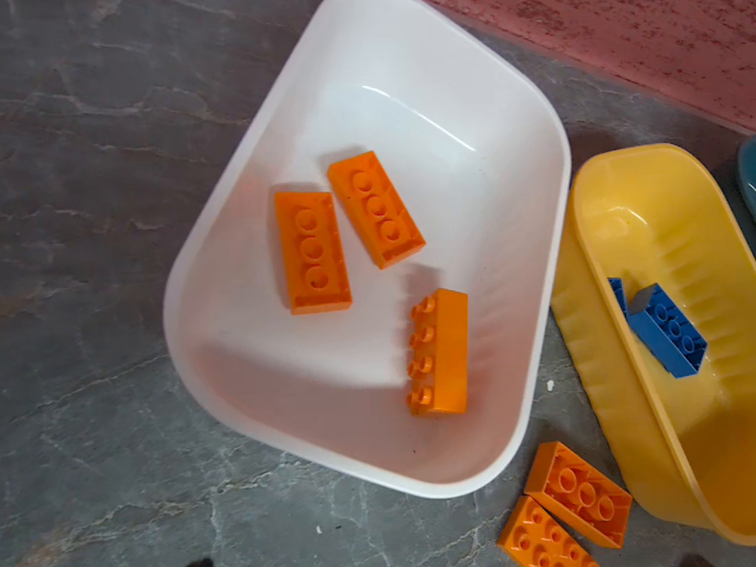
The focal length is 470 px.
(1) Judging by the image, how wide do you think the white container is?
A: 3.8cm
B: 1.8cm
C: 7.8cm
D: 16.4cm
Solution: D: 16.4cm
(2) What's the camera's distance to the orange brick at <535, 541>?
A: 27.1cm
B: 14.6cm
Solution: A: 27.1cm
